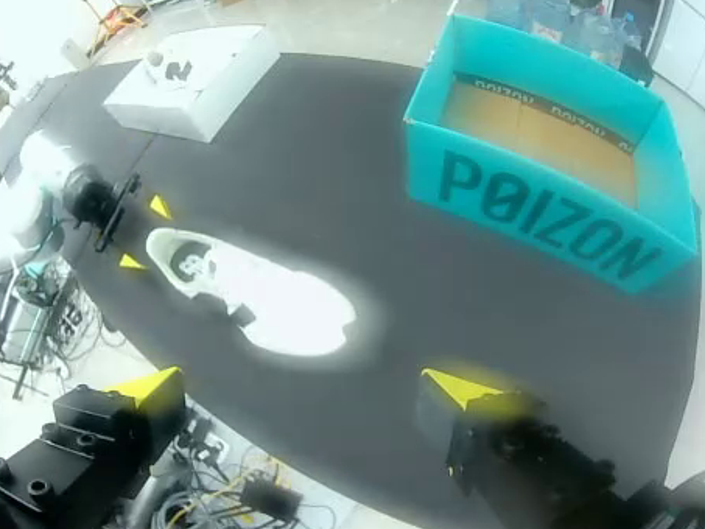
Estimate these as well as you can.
* **3D dist the spot at pixel (x=515, y=73) to the sneaker near (x=262, y=296) (millimeters):** 559
* **3D dist the shoebox near (x=534, y=213) to the spot at pixel (x=192, y=417) (millimeters):** 1175
* **3D dist the spot at pixel (x=210, y=483) to the spot at pixel (x=178, y=226) (millimeters):** 964
* **3D dist the spot at pixel (x=517, y=61) to the spot at pixel (x=50, y=385) (millimeters):** 2477
* **the sneaker near (x=262, y=296) depth (from camera) (millimeters):** 441
* **sensor-to-spot at pixel (x=364, y=105) distance (millimeters):** 548
* **nearer to lens (the shoebox near (x=534, y=213) / the spot at pixel (x=517, y=61)):** shoebox near (x=534, y=213)
